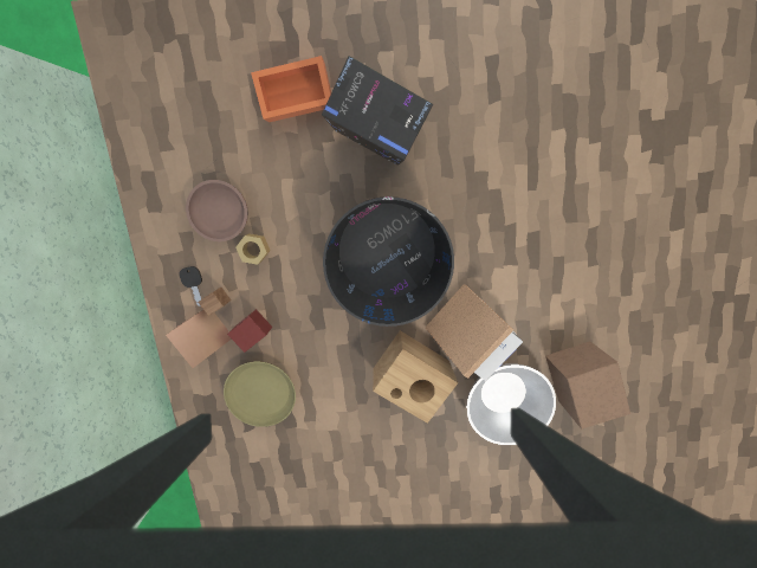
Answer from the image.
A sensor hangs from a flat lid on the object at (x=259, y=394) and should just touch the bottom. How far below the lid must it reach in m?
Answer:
0.011 metres
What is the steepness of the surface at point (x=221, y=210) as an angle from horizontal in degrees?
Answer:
0 deg
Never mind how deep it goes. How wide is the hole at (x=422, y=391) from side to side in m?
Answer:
0.030 metres
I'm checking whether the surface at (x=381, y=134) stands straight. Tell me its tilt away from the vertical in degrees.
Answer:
90 deg
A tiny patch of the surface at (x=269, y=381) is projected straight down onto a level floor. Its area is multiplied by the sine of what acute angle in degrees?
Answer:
90 deg
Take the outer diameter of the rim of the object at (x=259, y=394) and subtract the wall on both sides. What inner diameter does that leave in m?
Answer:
0.091 metres
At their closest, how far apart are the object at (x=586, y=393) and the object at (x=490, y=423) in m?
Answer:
0.011 metres
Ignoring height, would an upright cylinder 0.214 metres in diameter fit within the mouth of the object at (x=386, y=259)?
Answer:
no
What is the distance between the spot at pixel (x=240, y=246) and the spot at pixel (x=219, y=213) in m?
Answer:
0.048 metres
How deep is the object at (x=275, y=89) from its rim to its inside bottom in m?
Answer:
0.020 metres
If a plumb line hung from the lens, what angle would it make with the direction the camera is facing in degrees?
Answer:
14 deg
